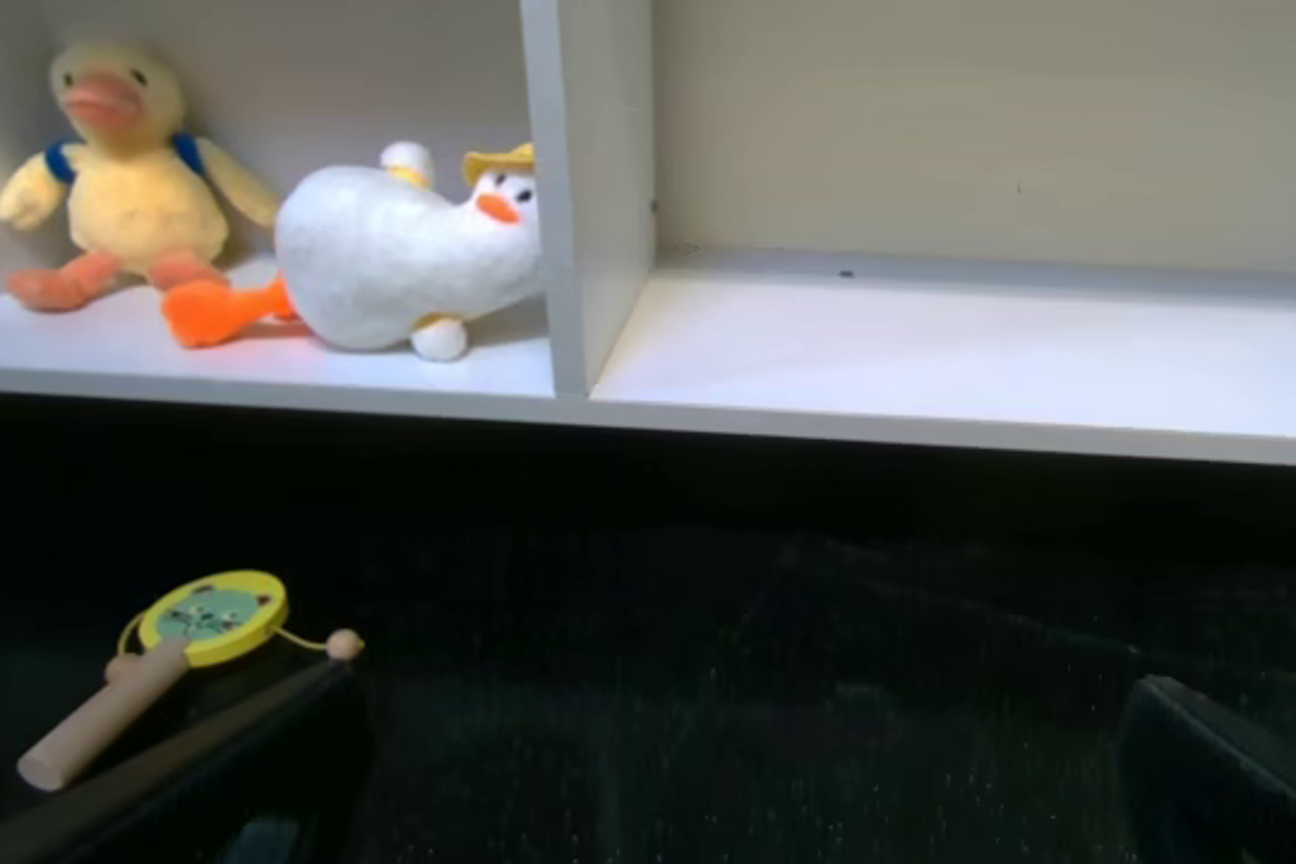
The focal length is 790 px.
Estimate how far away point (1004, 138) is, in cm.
43.5
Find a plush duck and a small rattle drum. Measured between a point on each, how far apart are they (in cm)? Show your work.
Plush duck: at (404, 262), depth ~ 31.2 cm
Small rattle drum: at (212, 622), depth ~ 30.3 cm
Gap across the image ~ 15.8 cm
Depth gap = 31.2 - 30.3 = 0.9 cm
Distance = sqrt(gap across the image**2 + depth gap**2) = sqrt(15.8**2 + 0.9**2) = 15.8 cm
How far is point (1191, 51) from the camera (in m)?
0.411
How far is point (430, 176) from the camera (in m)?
0.345
